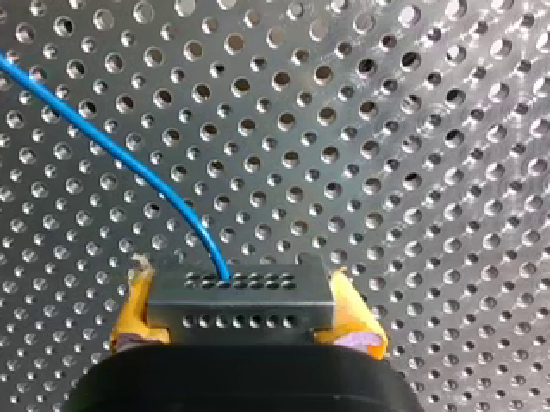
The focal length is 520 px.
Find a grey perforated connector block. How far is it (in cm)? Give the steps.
Position in the image: (268, 305)
Edge pixels: (148, 303), (331, 298)
Apparent size = √((331 − 148)² + (303 − 298)²) = 183 px
Actual size ≈ 4.2 cm
Distance from the camera = focal length × actual size ÷ apparent size = 520 × 4.2 ÷ 183 = 11.9 cm
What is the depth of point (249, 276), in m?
0.130
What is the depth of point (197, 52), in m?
0.252
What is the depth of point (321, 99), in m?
0.255
